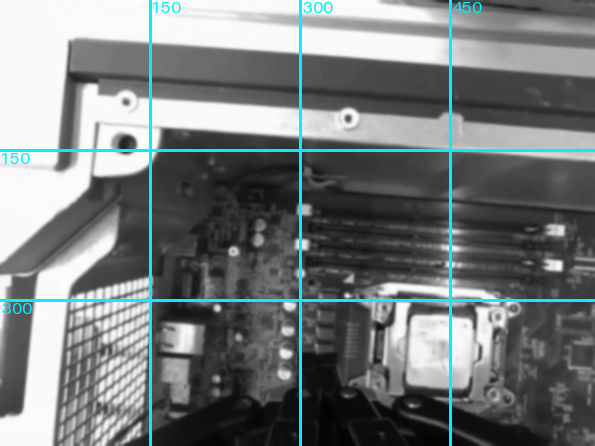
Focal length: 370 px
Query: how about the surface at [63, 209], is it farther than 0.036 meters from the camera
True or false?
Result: True.
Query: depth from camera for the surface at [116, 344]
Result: It's roughly 0.158 meters from the lens.
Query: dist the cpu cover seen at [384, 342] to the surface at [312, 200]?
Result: Around 0.096 meters, point to point.
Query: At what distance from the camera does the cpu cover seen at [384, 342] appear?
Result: About 0.222 meters from the camera.
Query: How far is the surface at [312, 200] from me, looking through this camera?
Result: Approximately 0.229 meters.
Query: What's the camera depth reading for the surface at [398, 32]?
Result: Looks like 0.258 meters.
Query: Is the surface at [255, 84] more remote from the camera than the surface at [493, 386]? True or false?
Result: False.
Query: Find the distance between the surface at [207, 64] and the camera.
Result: Around 0.082 meters.
